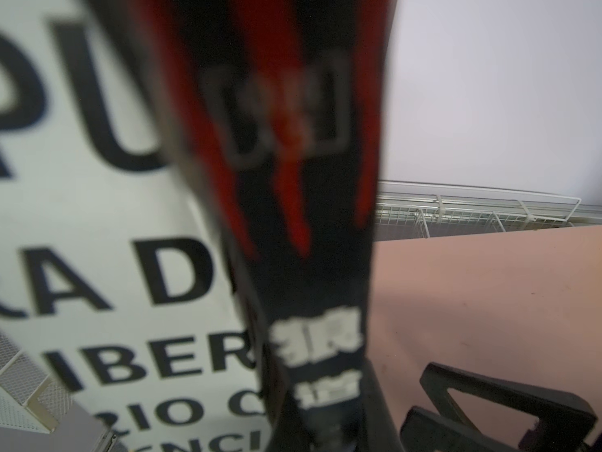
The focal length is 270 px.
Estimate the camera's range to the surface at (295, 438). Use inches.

Estimated at 2.5 in.

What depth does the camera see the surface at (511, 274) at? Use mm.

It's roughly 265 mm from the lens.

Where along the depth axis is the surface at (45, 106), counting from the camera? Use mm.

38 mm or so.

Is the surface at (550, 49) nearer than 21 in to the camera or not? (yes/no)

yes

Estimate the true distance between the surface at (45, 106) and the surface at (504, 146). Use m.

I'd say 0.460 m.

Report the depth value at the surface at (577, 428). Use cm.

Maybe 12.2 cm.

